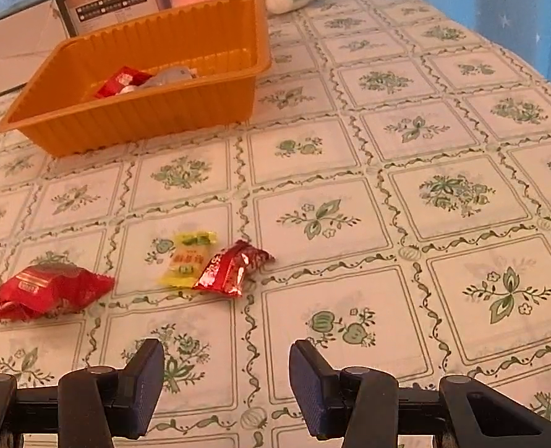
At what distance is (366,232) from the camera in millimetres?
297

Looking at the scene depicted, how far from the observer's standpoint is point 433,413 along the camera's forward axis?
0.083m

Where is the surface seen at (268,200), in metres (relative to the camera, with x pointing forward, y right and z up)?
(0.336, -0.005, 0.017)

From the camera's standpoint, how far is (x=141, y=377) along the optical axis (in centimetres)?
9.7

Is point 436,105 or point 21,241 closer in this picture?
point 21,241

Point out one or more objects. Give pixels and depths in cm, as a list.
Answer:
- orange tray [141, 121]: 41.1 cm
- yellow candy [188, 258]: 29.1 cm
- red snack pack [49, 289]: 25.2 cm
- small red candy [232, 270]: 27.4 cm

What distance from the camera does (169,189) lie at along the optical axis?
14.49 inches

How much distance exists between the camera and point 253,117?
428mm

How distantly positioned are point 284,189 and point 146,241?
10.9cm

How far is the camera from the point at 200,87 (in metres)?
0.379

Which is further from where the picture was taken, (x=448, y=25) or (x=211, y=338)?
(x=448, y=25)

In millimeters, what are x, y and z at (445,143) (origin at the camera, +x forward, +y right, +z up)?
(351, 138, 65)

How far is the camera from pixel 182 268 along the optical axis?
11.29 inches

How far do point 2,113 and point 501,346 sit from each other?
0.675 meters

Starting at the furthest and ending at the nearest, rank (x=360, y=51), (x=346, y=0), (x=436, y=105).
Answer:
1. (x=346, y=0)
2. (x=360, y=51)
3. (x=436, y=105)

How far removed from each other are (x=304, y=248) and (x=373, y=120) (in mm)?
157

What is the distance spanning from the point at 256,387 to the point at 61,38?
2.014 ft

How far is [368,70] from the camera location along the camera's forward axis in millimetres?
458
